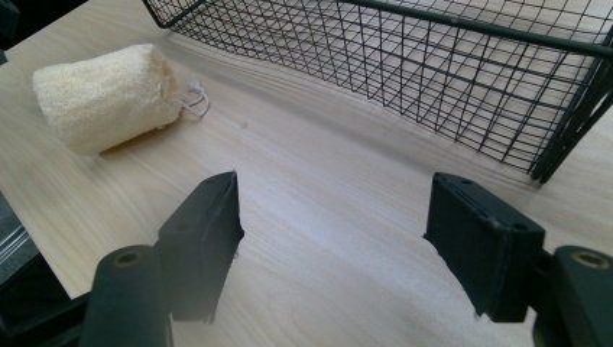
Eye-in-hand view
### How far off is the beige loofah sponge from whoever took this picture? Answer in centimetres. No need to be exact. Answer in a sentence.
From the viewpoint of this photo, the beige loofah sponge is 21 cm away.

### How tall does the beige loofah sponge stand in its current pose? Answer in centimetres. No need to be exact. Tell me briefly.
The beige loofah sponge stands 6 cm high.

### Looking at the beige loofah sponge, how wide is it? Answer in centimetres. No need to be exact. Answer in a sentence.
The estimated width of the beige loofah sponge is 6 cm.

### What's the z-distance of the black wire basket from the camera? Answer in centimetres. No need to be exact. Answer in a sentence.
Along the camera's viewing axis, the black wire basket is 20 cm out.

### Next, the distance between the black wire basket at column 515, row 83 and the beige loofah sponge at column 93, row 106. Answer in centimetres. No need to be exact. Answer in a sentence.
The distance separating the black wire basket at column 515, row 83 and the beige loofah sponge at column 93, row 106 is roughly 28 cm.

